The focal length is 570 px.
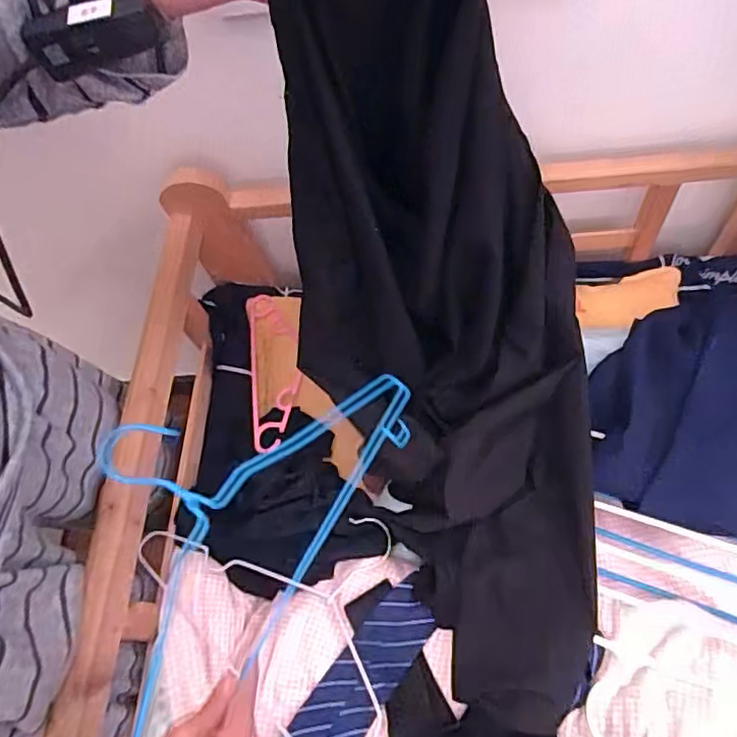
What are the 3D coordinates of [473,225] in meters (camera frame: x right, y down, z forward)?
(0.099, -0.134, 0.500)

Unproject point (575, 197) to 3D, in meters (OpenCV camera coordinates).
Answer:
(0.298, -0.246, 0.759)

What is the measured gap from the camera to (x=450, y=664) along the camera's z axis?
0.60 metres

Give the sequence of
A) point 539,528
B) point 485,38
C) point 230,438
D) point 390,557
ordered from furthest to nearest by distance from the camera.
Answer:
point 230,438 → point 390,557 → point 539,528 → point 485,38

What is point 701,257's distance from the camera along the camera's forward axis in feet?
2.91

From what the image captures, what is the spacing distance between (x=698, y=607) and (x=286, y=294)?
0.69 meters

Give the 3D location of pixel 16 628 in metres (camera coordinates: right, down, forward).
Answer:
(-0.256, 0.185, 0.486)

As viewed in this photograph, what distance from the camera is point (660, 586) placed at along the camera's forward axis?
0.62m

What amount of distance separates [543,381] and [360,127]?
1.132 ft

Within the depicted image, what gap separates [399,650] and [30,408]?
1.377ft

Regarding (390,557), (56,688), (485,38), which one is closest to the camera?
(485,38)

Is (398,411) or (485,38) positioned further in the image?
(398,411)

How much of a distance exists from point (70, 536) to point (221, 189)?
16.84 inches

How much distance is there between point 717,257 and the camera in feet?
2.89

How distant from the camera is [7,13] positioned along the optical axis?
12.03 inches

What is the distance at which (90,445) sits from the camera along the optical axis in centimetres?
62.6

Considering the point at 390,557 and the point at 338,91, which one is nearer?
the point at 338,91

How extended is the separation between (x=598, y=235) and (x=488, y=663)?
61.5 centimetres

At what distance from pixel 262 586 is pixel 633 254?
2.424ft

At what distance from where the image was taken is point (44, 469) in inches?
21.30

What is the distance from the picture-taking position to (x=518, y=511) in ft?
2.02

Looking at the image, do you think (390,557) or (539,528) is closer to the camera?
(539,528)

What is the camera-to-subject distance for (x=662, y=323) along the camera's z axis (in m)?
0.69
